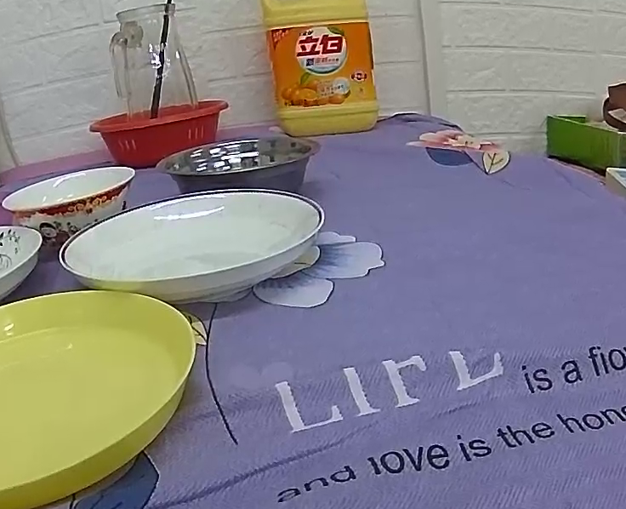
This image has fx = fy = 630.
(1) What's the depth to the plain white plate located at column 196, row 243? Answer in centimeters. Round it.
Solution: 46 cm
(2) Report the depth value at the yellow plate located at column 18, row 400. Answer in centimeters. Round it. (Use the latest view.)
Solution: 28 cm
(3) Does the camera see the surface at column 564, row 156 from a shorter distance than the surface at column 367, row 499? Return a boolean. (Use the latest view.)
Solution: False
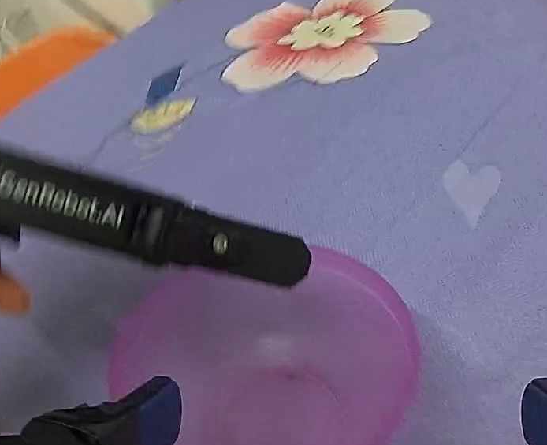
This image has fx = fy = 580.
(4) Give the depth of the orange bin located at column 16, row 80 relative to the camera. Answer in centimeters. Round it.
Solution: 84 cm
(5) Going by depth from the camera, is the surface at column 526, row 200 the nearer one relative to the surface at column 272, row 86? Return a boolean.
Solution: True
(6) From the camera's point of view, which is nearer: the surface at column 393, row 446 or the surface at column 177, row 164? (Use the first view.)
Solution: The surface at column 393, row 446
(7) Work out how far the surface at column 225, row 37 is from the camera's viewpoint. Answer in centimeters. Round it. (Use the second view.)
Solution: 49 cm
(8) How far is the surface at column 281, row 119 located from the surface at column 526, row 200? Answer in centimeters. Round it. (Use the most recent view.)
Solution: 16 cm
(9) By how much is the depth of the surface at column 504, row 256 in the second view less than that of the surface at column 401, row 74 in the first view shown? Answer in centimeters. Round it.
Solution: 76 cm
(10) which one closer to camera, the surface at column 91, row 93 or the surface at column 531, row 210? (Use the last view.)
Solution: The surface at column 531, row 210
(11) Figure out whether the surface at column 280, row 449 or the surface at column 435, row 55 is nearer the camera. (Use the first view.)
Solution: The surface at column 280, row 449
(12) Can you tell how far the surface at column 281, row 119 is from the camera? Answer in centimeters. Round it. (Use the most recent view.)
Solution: 37 cm
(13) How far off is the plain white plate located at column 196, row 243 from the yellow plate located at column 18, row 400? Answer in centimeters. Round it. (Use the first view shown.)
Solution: 20 cm
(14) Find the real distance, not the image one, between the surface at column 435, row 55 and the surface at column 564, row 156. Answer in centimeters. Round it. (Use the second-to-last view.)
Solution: 28 cm
